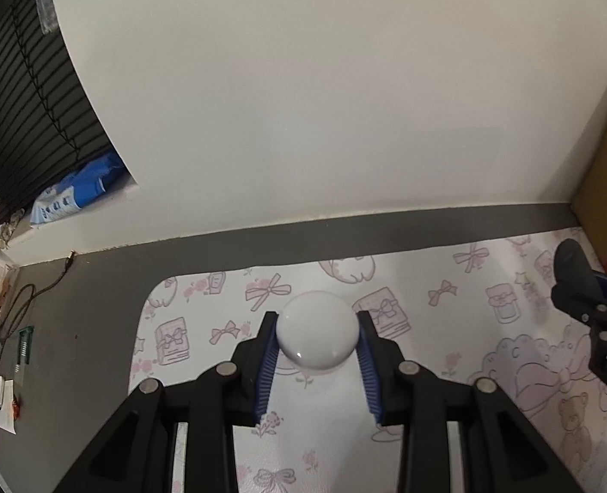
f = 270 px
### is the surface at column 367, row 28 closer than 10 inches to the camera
Yes

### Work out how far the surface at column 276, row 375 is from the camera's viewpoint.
About 18 centimeters

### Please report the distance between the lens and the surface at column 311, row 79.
About 15 centimeters

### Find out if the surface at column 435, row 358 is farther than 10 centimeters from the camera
Yes

